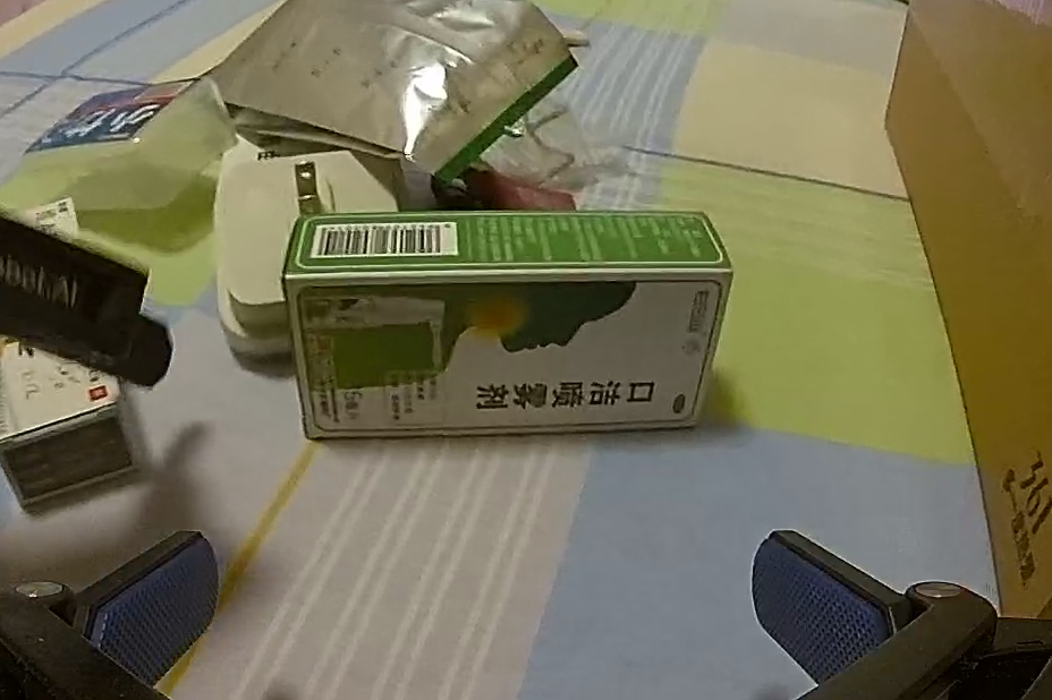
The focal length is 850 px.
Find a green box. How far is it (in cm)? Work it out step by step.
Pixel: (464, 319)
Edges: (290, 327), (722, 316)
Size in the image = √((722 - 290)² + (327 - 316)²) = 432 px
Actual size ≈ 11.4 cm
Distance = focal length × actual size / size in the image = 850 × 11.4 / 432 = 22.4 cm
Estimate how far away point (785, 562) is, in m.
0.12
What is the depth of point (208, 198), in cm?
34.5
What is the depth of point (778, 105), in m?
0.44
